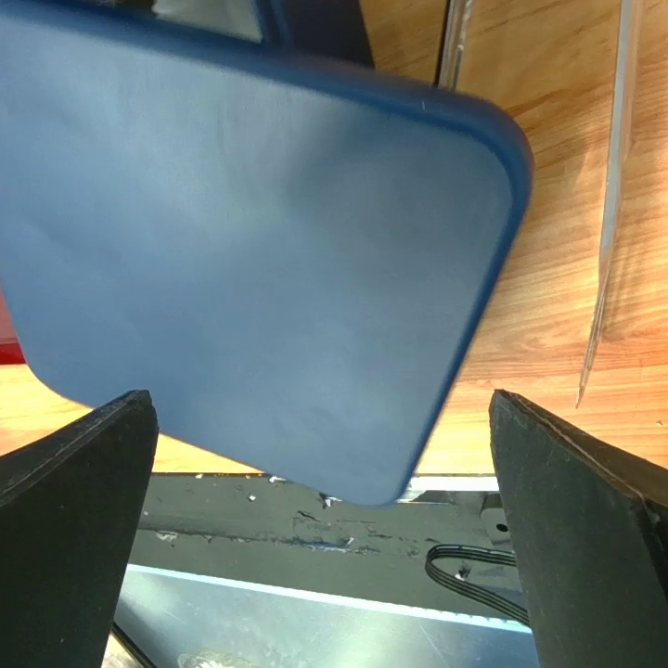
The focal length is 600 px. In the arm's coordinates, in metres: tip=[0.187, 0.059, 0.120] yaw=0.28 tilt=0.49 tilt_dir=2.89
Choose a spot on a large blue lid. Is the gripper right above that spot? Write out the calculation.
Large blue lid: pixel (249, 202)
Spot straight below the gripper: (384, 306)
Offset right in the image ≈ -0.041 m
Offset up in the image ≈ 0.030 m
Image right, in the arm's axes = (cos(yaw), sin(yaw)) = (cos(0.28), sin(0.28)) = (0.961, 0.276)
Image up, in the arm's axes = (-sin(yaw), cos(yaw)) = (-0.276, 0.961)
Move = offset right × image right + offset up × image up = -0.041 × (0.961, 0.276) + 0.030 × (-0.276, 0.961) = (-0.048, 0.018) m
New position = tip + move = (0.187, 0.059) + (-0.048, 0.018) = (0.139, 0.077) m
Length of the move = √((-0.048)² + 0.018²) = 0.051 m
Lined up (within 0.02 m)? 0.051 ≥ 0.02, so no
